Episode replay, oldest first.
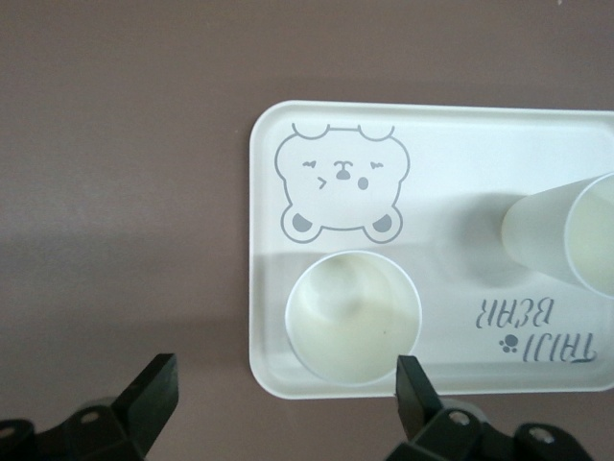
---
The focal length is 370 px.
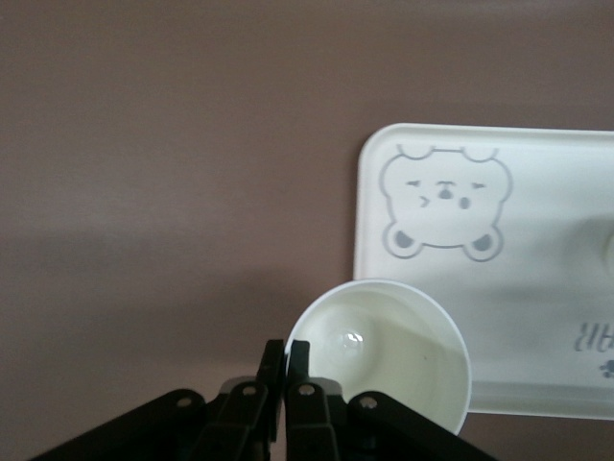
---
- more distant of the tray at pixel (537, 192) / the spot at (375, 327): The tray at pixel (537, 192).
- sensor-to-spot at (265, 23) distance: 12 in.
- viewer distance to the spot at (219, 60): 12 in.
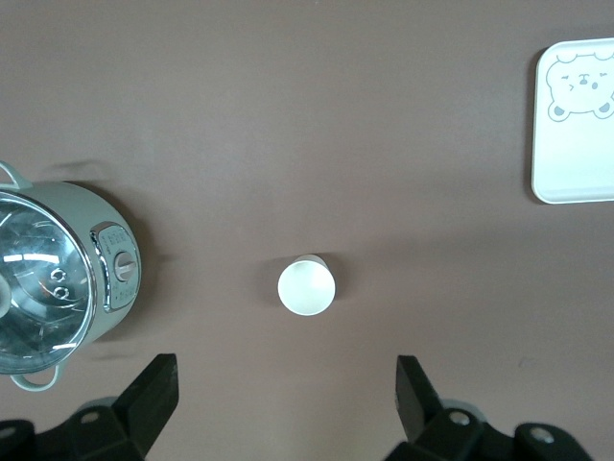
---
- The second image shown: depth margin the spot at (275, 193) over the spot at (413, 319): 4 in.
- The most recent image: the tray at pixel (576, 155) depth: 21 in.
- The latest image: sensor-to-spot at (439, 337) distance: 23 in.
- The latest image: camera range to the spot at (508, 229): 22 in.
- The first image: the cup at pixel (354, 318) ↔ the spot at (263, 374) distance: 3 in.
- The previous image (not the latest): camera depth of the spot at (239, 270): 12 in.
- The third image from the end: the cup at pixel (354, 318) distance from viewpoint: 11 in.
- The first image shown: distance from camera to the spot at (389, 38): 11 in.
